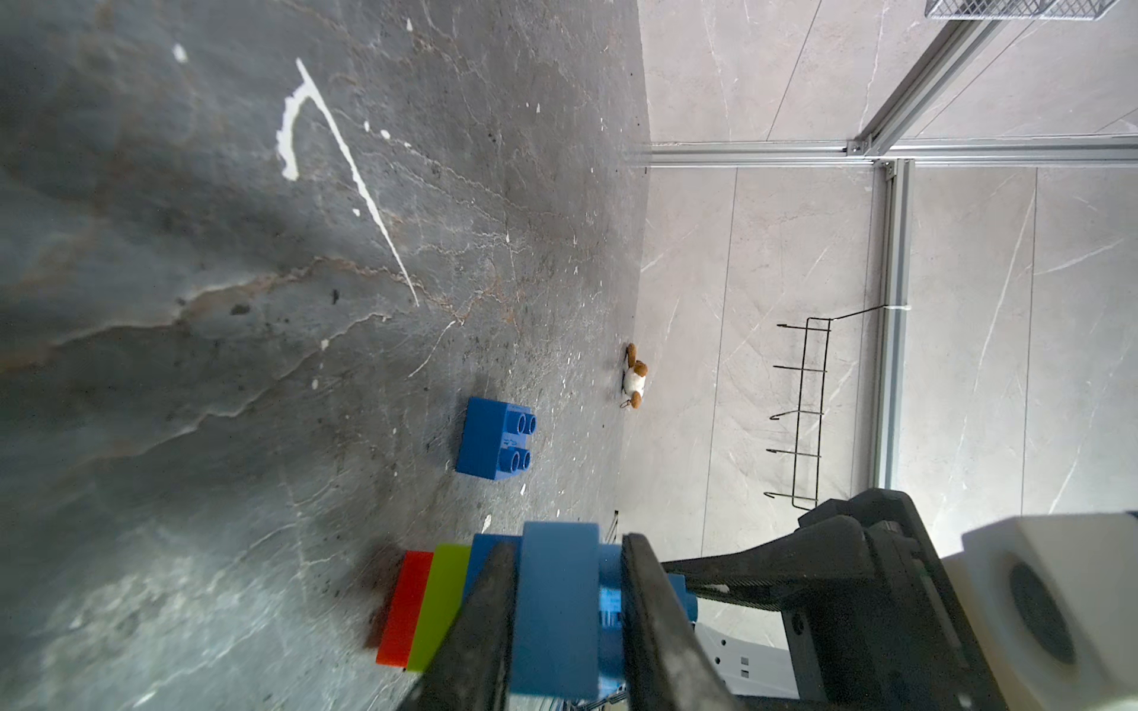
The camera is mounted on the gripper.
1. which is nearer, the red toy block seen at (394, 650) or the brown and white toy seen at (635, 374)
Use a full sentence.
The nearer to the camera, of the red toy block seen at (394, 650) and the brown and white toy seen at (635, 374), is the red toy block.
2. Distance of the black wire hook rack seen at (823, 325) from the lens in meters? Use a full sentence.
The camera is separated from the black wire hook rack seen at (823, 325) by 0.764 m.
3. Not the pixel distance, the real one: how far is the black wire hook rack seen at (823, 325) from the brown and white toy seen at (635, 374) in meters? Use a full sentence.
The actual distance between the black wire hook rack seen at (823, 325) and the brown and white toy seen at (635, 374) is close to 0.387 m.
